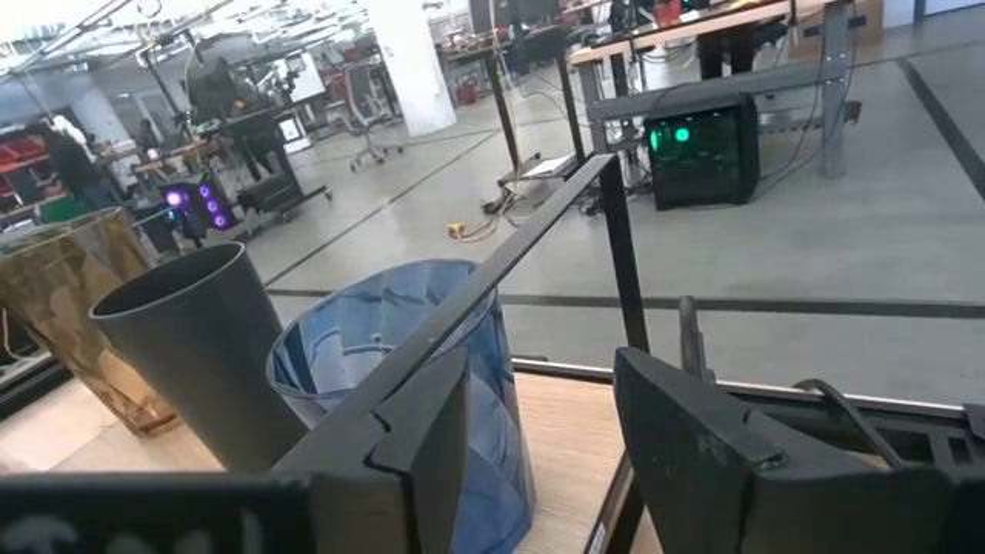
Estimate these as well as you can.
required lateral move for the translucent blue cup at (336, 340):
left
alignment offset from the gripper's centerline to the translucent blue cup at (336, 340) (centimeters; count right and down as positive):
-7.9, 4.5
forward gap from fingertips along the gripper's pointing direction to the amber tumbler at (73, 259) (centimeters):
22.2
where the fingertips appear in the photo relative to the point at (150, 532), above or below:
above
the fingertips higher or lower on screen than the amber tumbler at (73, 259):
lower
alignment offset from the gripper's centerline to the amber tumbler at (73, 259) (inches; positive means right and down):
-11.7, 1.9
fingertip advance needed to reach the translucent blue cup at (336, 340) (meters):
0.097
